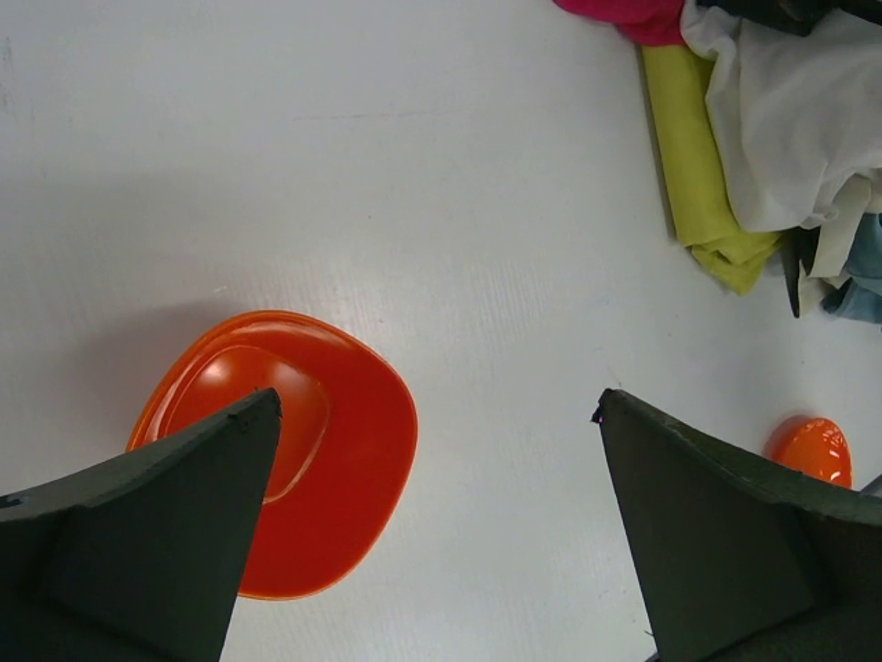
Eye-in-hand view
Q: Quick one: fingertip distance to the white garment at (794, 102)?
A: ~37 centimetres.
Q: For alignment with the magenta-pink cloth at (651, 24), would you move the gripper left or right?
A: Right.
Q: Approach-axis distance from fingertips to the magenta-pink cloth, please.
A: ~35 centimetres.
